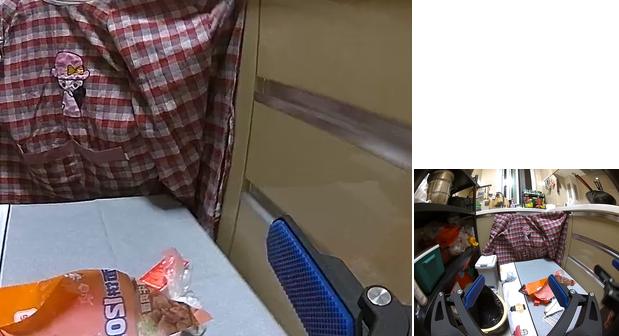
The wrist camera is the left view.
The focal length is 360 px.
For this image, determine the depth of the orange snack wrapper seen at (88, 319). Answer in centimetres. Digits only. 35.7
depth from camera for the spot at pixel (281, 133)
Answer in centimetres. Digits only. 51.5
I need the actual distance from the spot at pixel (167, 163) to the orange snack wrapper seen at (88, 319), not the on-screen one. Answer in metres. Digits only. 0.406
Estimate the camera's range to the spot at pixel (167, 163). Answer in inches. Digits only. 28.2
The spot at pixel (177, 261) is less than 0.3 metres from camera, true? nope
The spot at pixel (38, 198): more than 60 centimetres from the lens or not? yep
